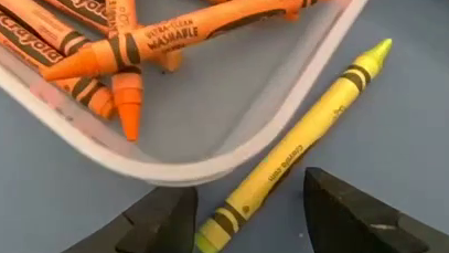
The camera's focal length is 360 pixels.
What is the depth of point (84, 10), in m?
0.107
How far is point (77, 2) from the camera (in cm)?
10.7
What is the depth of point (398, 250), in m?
0.060
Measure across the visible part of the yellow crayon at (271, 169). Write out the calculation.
Real size ≈ 8.9 cm
Endpoints: (200, 250), (388, 40)
Apparent size = √((388 − 200)² + (250 − 40)²) = 282 px
